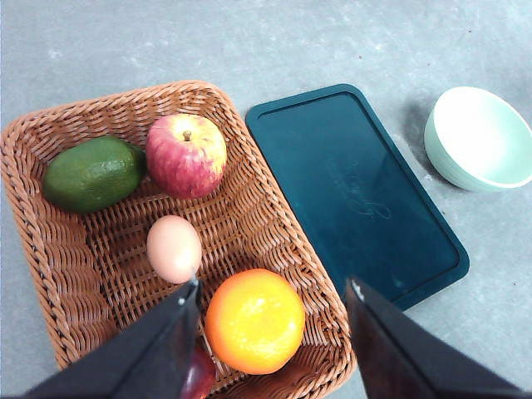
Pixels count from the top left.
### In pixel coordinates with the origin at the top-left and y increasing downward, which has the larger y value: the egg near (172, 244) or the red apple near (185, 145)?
the egg

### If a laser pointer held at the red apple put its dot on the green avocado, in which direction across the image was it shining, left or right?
left

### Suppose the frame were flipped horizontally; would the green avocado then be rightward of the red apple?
yes

